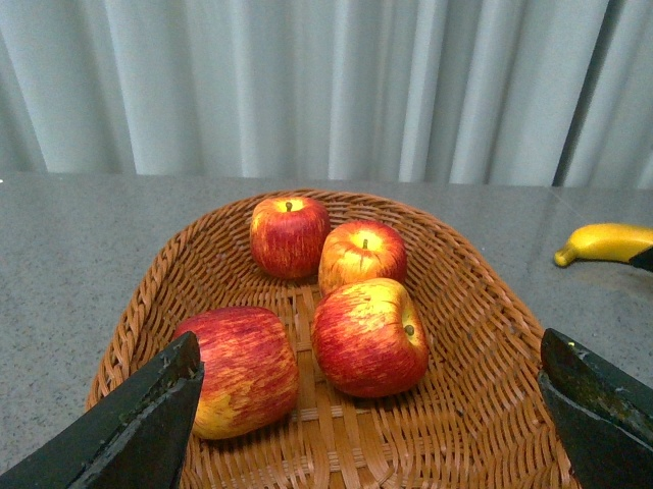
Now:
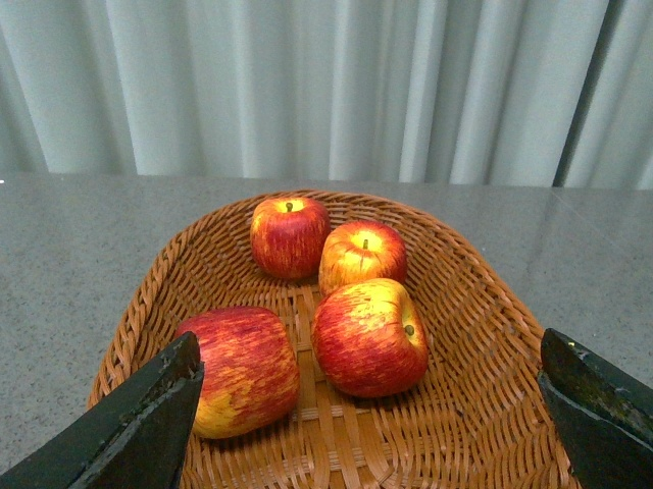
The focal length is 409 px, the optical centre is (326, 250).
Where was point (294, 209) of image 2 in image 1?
[293, 208]
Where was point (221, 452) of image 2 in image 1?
[221, 453]
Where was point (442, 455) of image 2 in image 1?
[442, 456]
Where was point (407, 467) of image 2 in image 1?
[407, 467]
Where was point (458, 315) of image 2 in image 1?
[458, 315]
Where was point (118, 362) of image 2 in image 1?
[117, 362]
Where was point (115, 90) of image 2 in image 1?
[114, 89]
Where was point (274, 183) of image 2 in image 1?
[274, 183]
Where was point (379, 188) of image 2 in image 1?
[378, 188]
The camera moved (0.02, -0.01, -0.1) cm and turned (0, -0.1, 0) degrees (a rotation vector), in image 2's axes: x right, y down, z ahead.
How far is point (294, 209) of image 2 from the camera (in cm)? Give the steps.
Same point in image 1: (293, 208)
Lens distortion: small
Without the rotation = (293, 208) rotated by (0, 0.1, 0) degrees = (294, 208)
Disparity in y = 208 - 209 = -1 px, too small to triangulate
Estimated depth ≈ 33.3 cm
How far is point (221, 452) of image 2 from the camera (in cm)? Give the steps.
Same point in image 1: (221, 453)
Lens distortion: small
Without the rotation = (221, 453) rotated by (0, 0.1, 0) degrees = (222, 453)
Disparity in x = 222 - 221 = 1 px, too small to triangulate
Estimated depth ≈ 22.2 cm
